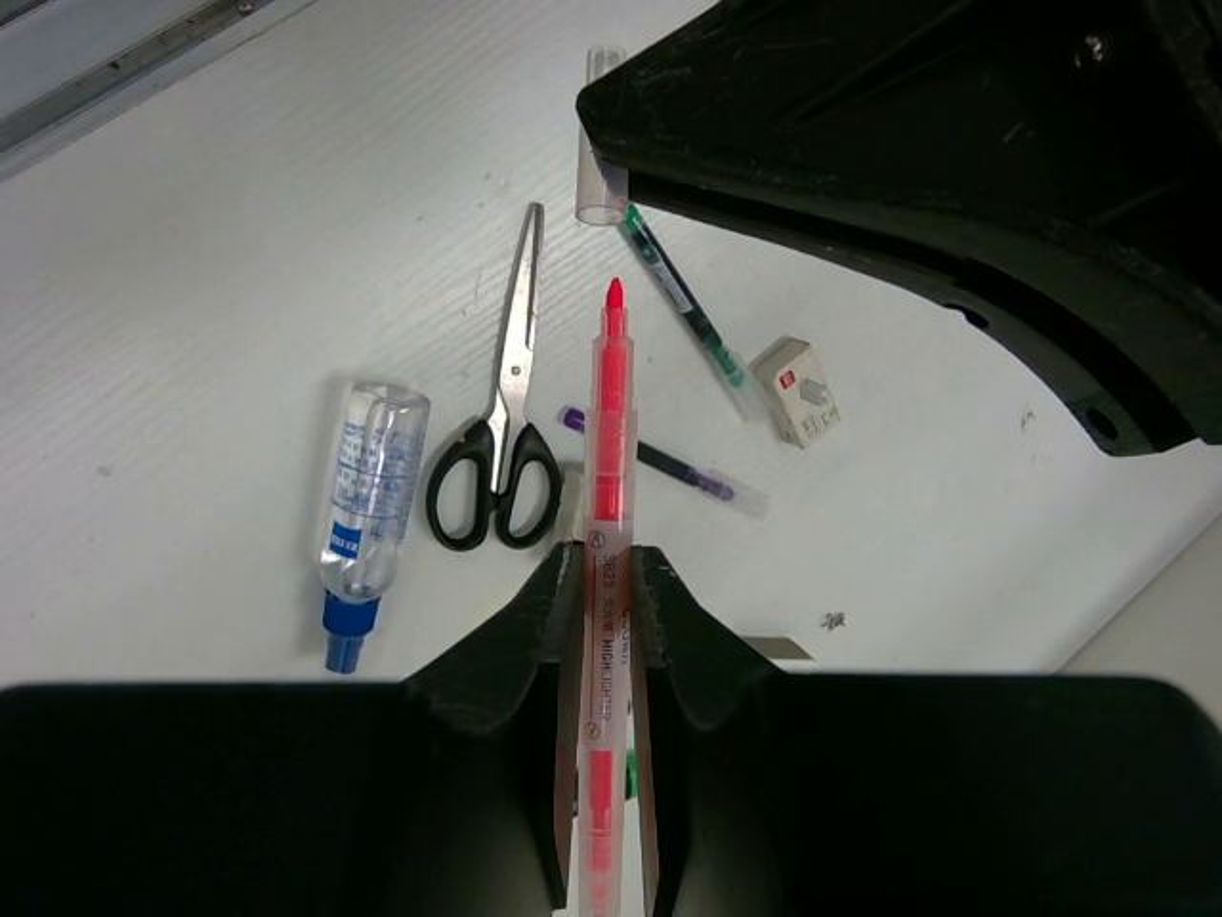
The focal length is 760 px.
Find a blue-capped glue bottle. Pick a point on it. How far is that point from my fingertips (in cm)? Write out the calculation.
Where the fingertips would meet: pixel (604, 560), depth ~ 14.9 cm
Blue-capped glue bottle: pixel (365, 516), depth ~ 29.8 cm
Forward = object depth - fingertip depth = 29.8 - 14.9 = 14.9 cm
Right of the fingertips ~ -9.5 cm
Down from the fingertips ~ 0.4 cm
Straight-line distance = sqrt(forward**2 + right**2 + down**2) = sqrt(14.9**2 + (-9.5)**2 + 0.4**2) = 17.7 cm
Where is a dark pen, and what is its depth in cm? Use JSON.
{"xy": [659, 467], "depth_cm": 38.6}
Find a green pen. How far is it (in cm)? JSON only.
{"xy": [680, 306], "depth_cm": 35.7}
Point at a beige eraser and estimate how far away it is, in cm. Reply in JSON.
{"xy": [797, 390], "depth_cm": 39.7}
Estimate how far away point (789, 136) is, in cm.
12.3
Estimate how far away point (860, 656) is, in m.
0.53
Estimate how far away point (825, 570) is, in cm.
47.9
